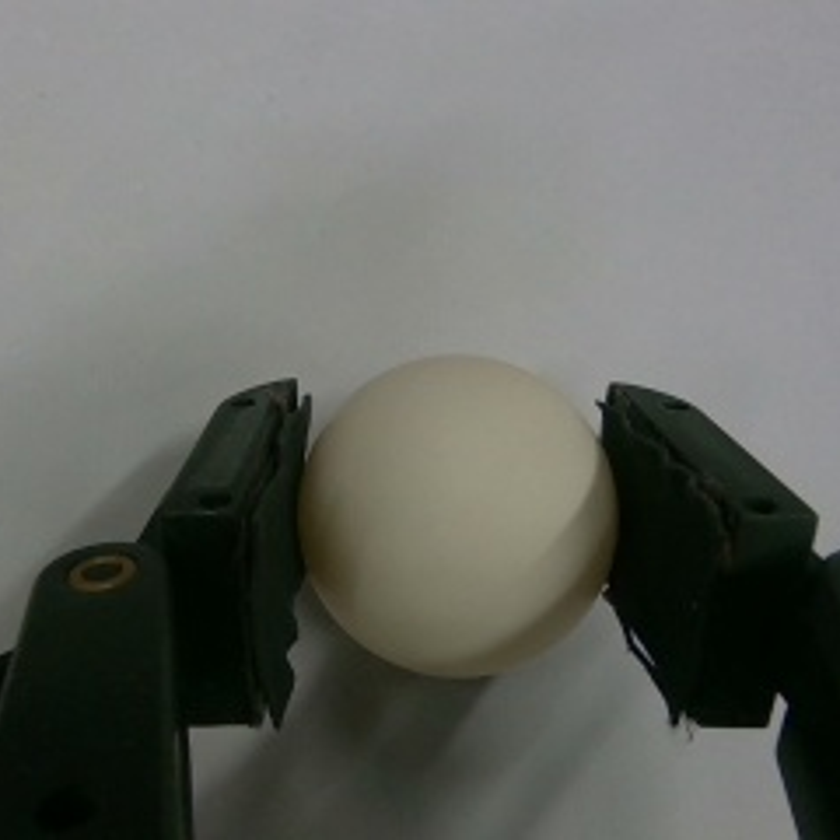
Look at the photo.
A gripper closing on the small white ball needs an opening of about 3 centimetres.
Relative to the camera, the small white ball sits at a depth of 7 centimetres.
